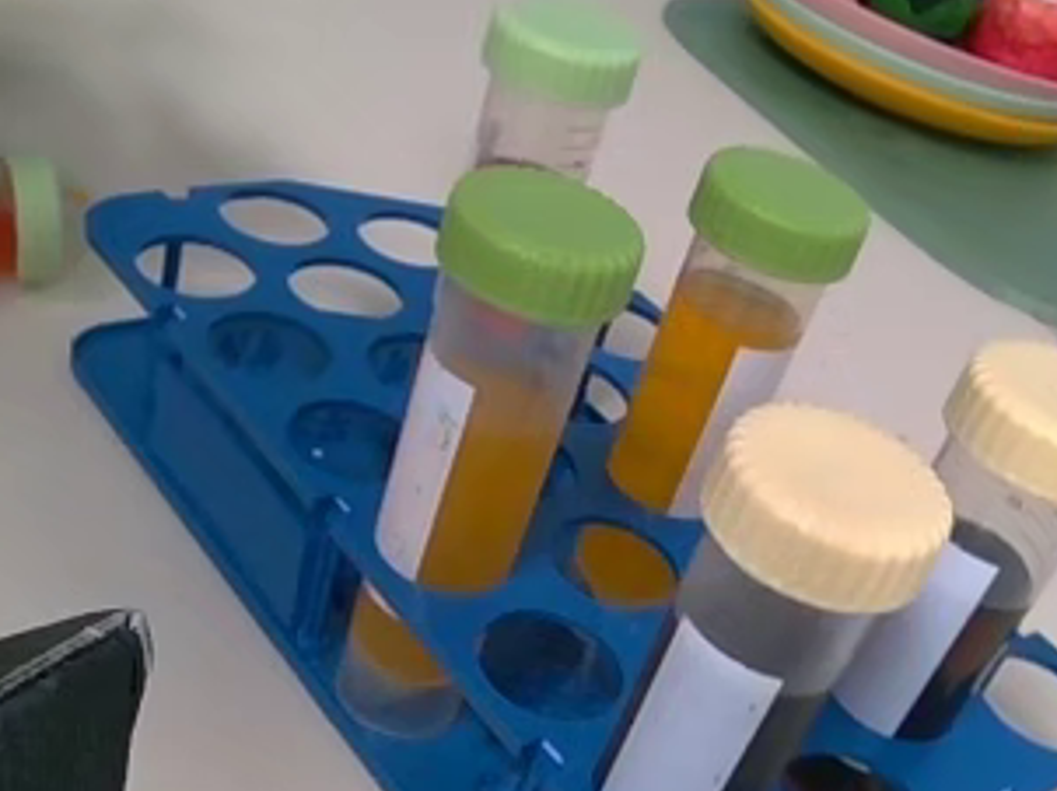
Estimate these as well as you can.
**Does a tool sliding straight from the pale-yellow cap at pixel [820, 502] to the pale green screw cap at pixel [533, 243] move toward the image's left edge?**
yes

**To give the pale-yellow cap at pixel [820, 502] more sideways clearance from the pale green screw cap at pixel [533, 243], which way should the pale-yellow cap at pixel [820, 502] be slid in the image, right or left?**
right

